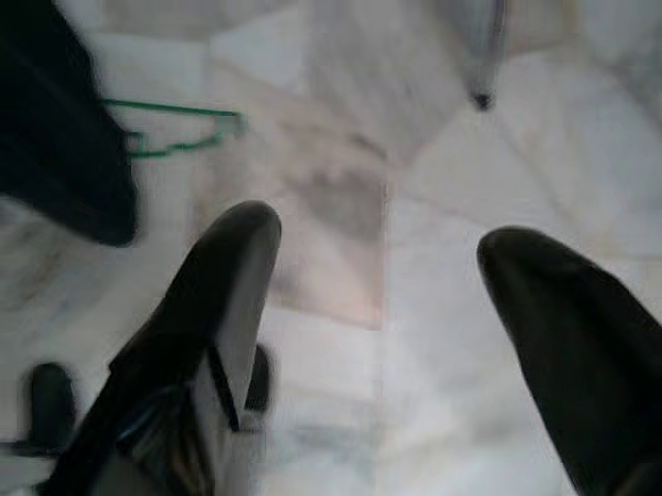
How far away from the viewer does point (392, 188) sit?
688mm

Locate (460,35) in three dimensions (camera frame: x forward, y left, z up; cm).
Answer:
(78.2, -24.0, 39.1)

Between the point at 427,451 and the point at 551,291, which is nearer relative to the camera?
the point at 551,291

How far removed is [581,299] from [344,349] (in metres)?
0.603

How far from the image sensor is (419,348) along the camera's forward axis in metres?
0.664

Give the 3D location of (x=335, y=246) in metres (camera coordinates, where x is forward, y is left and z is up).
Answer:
(0.667, -0.005, -0.004)

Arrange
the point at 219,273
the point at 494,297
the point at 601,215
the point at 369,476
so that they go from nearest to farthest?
the point at 219,273 < the point at 494,297 < the point at 369,476 < the point at 601,215

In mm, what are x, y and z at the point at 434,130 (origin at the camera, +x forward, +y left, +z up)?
(721, -176, 195)

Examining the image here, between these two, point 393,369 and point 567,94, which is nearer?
point 393,369

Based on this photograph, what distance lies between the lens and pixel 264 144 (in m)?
0.676

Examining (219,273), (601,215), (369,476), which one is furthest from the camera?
(601,215)

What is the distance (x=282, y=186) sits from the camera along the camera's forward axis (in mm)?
668

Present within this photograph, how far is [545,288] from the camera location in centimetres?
7.5

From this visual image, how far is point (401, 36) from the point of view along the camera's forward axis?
755 mm

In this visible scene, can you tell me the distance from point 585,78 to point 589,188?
0.220 metres

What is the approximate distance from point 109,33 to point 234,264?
3.007 feet

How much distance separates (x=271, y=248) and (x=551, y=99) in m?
0.877

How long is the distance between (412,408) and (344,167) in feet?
1.307

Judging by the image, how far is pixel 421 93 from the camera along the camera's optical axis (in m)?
0.732

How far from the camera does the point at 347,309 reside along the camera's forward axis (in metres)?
0.658

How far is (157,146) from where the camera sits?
0.675 meters

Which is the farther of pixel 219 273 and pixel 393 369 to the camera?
pixel 393 369

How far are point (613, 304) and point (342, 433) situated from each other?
63.7cm
